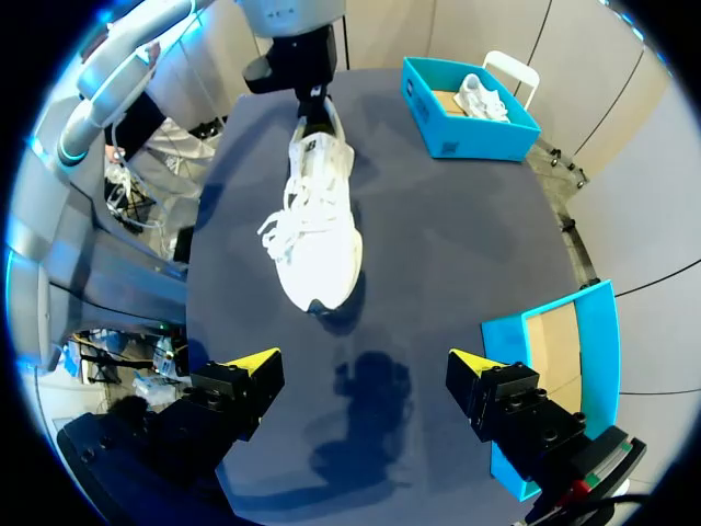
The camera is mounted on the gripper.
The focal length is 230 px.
(1) Give an estimate of the distance between the sneaker located at x=319, y=230 and the spot at x=241, y=145. Answer in cm. Digits only.
Solution: 58.8
(2) Give an estimate of the distance between the spot at x=450, y=408 and the spot at x=326, y=269. Answer in cm. Digits only.
Solution: 35.6
(3) Give an estimate of the distance between the spot at x=250, y=105 and the spot at x=357, y=447. Answer in cm. Digits only.
Solution: 110.2
